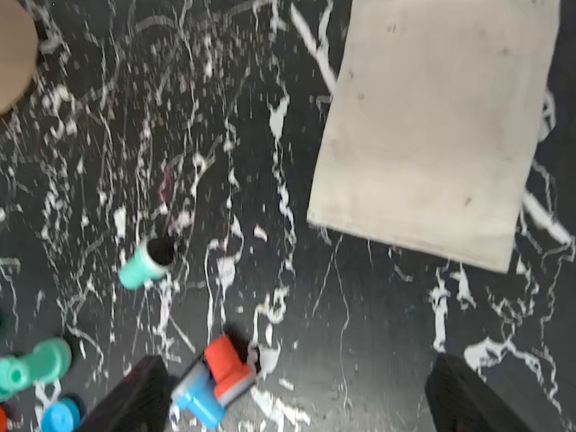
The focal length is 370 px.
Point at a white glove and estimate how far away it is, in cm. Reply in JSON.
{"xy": [435, 111], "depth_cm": 24.3}
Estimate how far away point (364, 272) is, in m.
0.243
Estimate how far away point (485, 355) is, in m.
0.224
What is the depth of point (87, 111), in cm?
29.9
